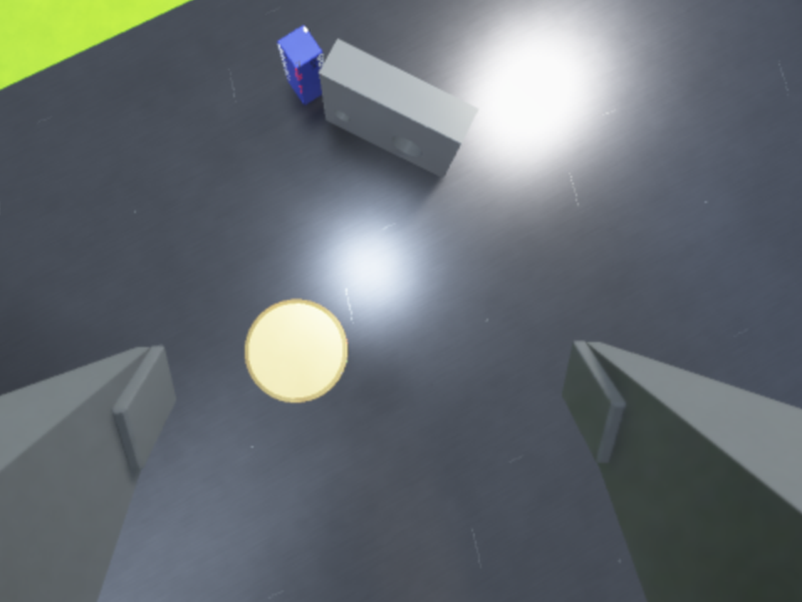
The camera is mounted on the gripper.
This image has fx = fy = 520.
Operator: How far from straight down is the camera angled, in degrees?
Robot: 7
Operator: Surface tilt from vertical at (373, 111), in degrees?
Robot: 0
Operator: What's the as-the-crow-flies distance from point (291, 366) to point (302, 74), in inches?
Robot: 10
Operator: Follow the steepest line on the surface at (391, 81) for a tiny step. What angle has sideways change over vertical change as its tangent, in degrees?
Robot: 90
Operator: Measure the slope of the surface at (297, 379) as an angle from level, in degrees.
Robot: 0
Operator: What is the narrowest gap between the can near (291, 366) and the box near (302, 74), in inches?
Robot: 7
